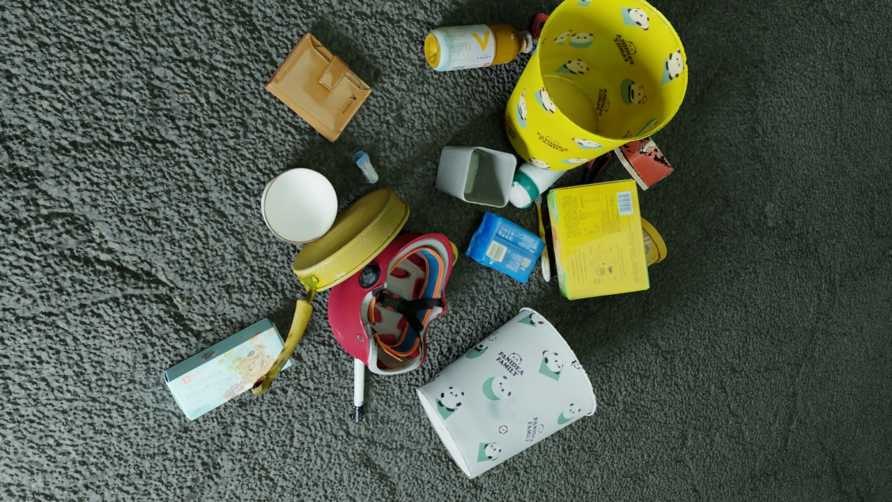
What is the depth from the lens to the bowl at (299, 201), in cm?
97.5
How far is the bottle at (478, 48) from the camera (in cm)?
106.3
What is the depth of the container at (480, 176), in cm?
108.2
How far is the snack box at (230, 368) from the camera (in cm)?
98.7
